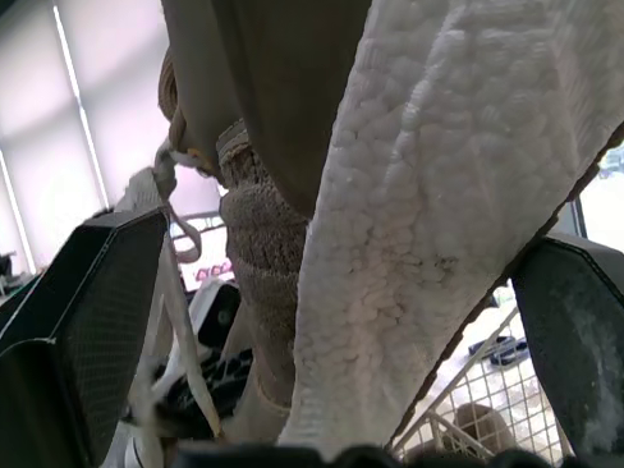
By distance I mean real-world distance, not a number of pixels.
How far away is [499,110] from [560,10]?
15 mm

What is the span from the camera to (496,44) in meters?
0.068

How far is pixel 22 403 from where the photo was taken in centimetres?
6.0

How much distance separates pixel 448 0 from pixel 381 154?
2.3 cm

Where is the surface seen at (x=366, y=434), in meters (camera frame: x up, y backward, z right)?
(-0.043, -0.108, 0.012)

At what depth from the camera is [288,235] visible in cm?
11.4

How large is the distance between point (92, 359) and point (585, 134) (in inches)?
3.24

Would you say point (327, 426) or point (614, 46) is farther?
point (327, 426)

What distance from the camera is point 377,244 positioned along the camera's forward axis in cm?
8.5

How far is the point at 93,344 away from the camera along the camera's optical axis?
6.9cm

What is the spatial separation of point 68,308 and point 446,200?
0.058 meters

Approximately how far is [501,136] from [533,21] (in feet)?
0.054

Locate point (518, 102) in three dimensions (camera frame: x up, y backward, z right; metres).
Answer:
(0.019, -0.071, 0.030)

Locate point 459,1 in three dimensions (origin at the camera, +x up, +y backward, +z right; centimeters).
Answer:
(3.2, -6.7, 2.0)

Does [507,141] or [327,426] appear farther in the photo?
[327,426]

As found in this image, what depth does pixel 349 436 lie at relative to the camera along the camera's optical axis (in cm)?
10.7

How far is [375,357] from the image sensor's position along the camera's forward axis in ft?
0.330

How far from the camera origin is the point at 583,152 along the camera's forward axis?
0.081 m

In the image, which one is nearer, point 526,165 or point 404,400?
point 526,165

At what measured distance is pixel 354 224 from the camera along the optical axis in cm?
8.3
